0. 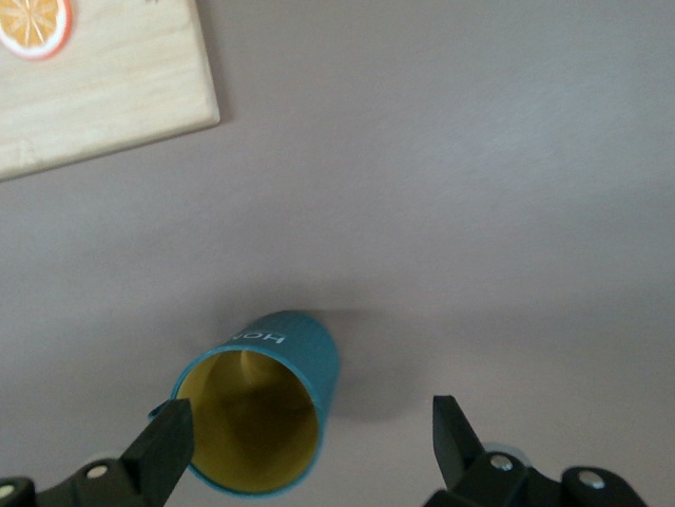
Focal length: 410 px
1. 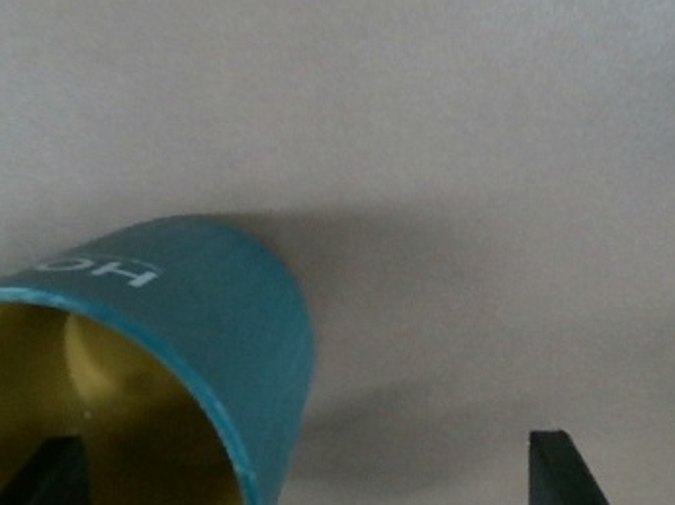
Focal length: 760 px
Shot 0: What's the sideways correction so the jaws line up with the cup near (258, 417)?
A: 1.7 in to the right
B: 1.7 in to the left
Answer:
B: 1.7 in to the left
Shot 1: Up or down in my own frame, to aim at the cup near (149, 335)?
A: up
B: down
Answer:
A: up
